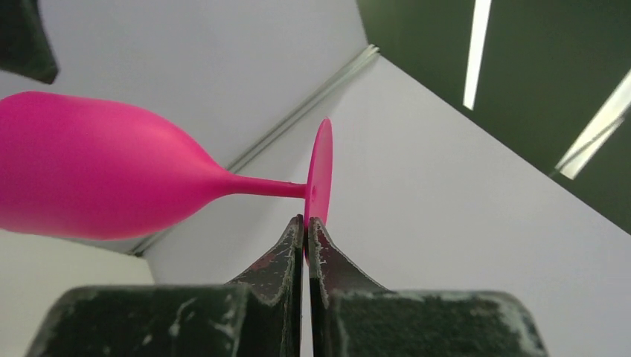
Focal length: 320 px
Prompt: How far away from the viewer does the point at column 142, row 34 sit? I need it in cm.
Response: approx. 61.0cm

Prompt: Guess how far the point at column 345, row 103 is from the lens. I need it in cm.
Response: approx. 94.9cm

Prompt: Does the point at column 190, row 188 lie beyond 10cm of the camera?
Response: yes

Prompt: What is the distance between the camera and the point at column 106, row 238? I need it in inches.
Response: approx. 6.5in

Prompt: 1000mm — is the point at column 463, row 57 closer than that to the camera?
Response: no

